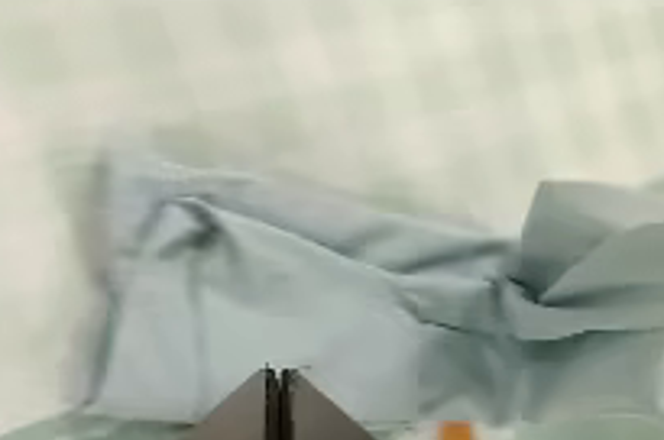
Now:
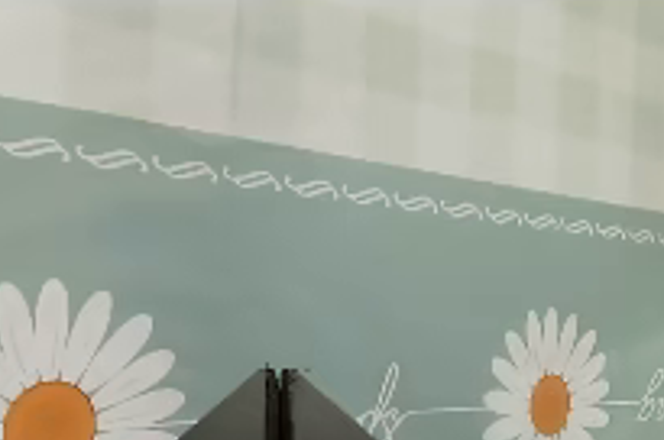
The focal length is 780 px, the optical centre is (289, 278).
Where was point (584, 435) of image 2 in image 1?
out of view
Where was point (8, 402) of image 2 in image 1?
out of view
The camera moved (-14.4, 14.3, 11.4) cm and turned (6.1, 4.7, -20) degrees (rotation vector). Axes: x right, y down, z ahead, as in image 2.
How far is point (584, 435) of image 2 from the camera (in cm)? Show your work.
Same point in image 1: out of view, so can't triangulate
Depth by eye ~ 51.0 cm
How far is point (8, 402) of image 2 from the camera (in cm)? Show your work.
Same point in image 1: out of view, so can't triangulate
Depth by eye ~ 30.6 cm
